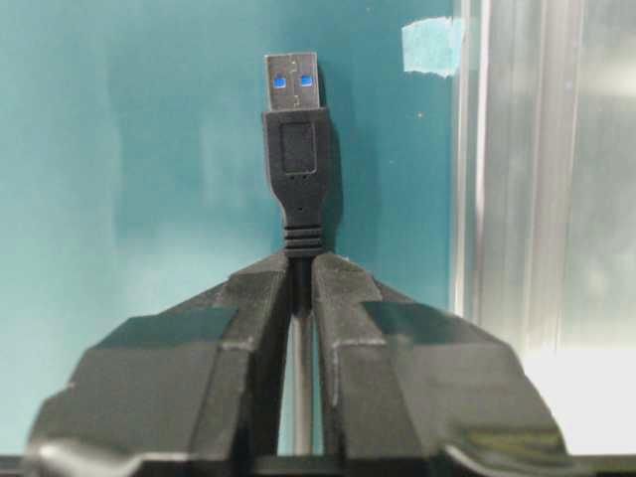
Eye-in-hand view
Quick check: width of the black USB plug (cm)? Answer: 1.5
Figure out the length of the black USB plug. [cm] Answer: 4.8
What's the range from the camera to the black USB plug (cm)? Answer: 15.2
